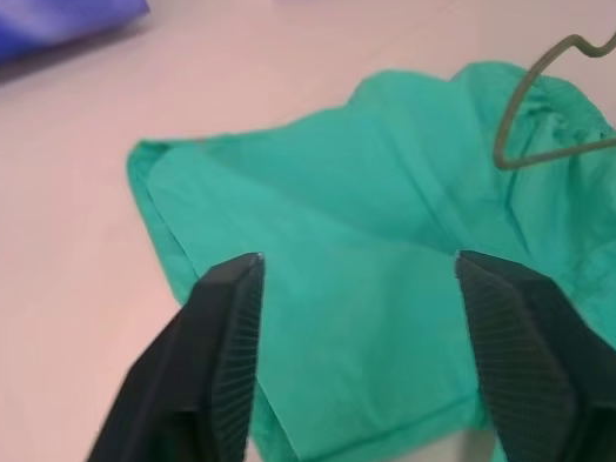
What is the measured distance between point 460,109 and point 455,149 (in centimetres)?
3.9

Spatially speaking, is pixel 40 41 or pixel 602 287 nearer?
pixel 602 287

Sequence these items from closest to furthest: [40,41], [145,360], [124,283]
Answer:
[145,360], [124,283], [40,41]

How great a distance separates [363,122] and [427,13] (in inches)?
11.21

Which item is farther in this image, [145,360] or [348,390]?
[348,390]

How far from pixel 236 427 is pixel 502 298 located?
1.89 inches

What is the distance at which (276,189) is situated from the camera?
0.28m

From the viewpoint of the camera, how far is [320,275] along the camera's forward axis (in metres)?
0.23

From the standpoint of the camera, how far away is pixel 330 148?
1.045ft

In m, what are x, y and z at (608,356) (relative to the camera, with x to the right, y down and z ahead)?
(0.042, 0.018, 0.063)

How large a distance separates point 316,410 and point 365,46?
1.262 feet

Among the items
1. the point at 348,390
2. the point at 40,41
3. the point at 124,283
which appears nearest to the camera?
the point at 348,390

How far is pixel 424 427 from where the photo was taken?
18.5 centimetres

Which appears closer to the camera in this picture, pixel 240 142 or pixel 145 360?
pixel 145 360

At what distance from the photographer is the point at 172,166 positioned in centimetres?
30.2

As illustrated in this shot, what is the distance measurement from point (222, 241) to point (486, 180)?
167 millimetres

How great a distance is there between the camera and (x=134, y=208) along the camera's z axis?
29.9cm

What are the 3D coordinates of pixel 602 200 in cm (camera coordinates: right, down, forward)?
(16.9, -1.8, 25.9)

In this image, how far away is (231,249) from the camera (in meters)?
0.26

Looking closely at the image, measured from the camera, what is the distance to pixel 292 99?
1.286ft

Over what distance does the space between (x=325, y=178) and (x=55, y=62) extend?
30.4cm

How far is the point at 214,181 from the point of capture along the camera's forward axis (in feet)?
0.95

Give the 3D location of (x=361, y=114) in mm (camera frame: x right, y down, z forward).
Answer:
(39, -84, 333)
